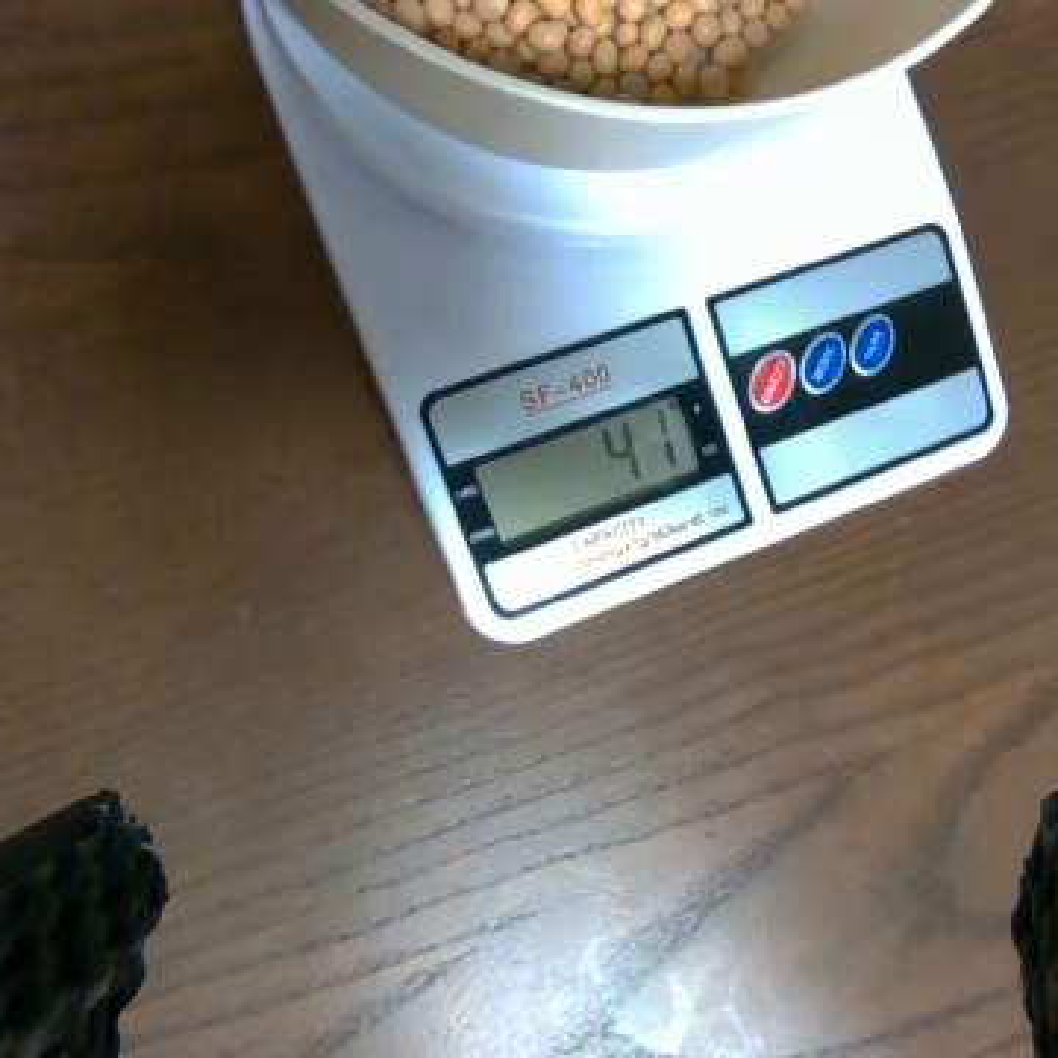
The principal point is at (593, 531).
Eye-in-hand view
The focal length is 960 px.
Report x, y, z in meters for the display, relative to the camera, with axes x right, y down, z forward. (0.003, -0.017, 0.226)
